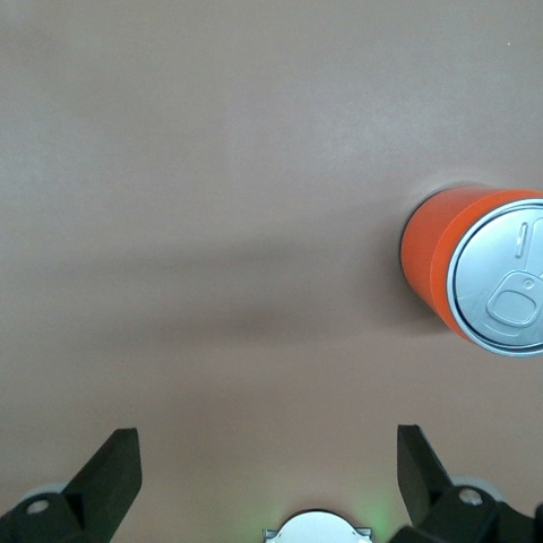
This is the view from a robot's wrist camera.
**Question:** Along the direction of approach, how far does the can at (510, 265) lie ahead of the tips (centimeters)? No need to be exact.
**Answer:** 28 cm

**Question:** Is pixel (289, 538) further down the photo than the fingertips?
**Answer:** yes

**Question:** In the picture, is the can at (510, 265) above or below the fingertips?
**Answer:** above

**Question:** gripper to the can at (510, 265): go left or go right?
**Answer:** right

